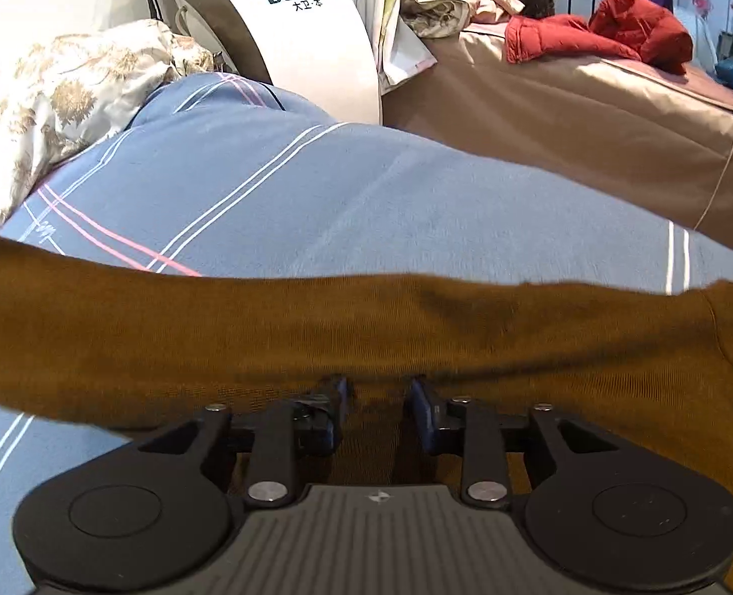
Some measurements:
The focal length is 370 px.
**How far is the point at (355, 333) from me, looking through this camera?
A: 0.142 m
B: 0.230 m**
A

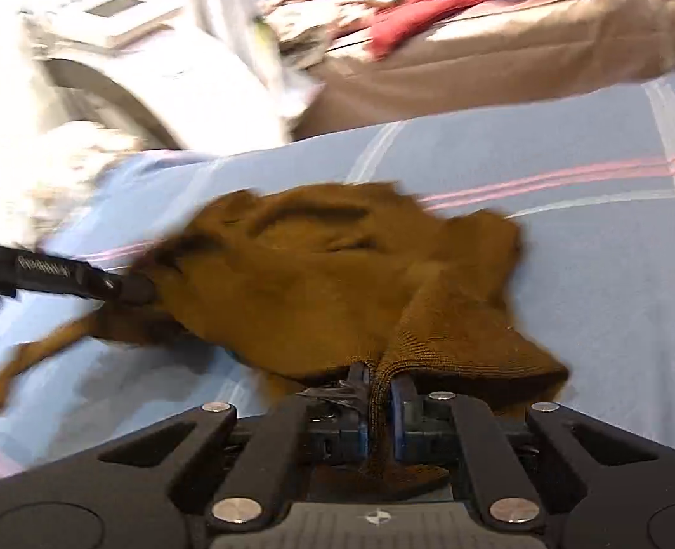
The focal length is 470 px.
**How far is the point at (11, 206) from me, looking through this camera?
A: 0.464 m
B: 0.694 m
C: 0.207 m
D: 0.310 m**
B

